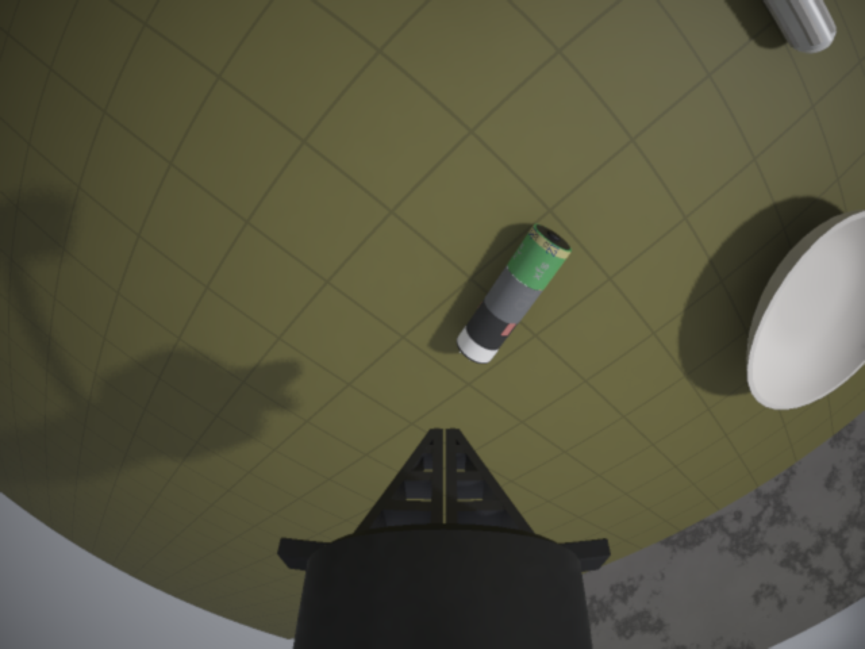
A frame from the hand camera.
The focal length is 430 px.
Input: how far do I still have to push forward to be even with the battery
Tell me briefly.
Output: 5.5 cm ahead.
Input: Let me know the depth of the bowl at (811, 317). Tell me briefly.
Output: Somewhere near 18.5 cm.
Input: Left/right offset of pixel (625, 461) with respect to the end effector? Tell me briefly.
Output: 12.9 cm to the right, roughly.
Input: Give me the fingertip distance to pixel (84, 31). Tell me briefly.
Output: About 22.9 cm straight-line.
